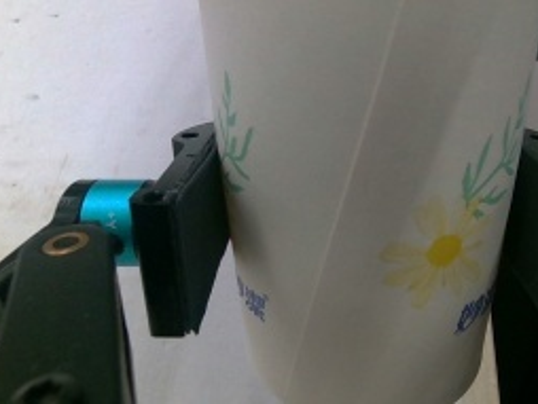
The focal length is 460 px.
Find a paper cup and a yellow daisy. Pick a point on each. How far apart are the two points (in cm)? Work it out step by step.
Paper cup: at (371, 20), depth ≈ 5.5 cm
Yellow daisy: at (437, 265), depth ≈ 6.6 cm
Difference across the image ≈ 3.4 cm
Depth difference = 6.6 − 5.5 = 1.1 cm
Total distance = √(difference across the image² + depth difference²) = √(3.4² + 1.1²) = 3.6 cm
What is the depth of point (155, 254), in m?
0.065
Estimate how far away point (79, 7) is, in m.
0.245
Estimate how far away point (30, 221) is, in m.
0.180
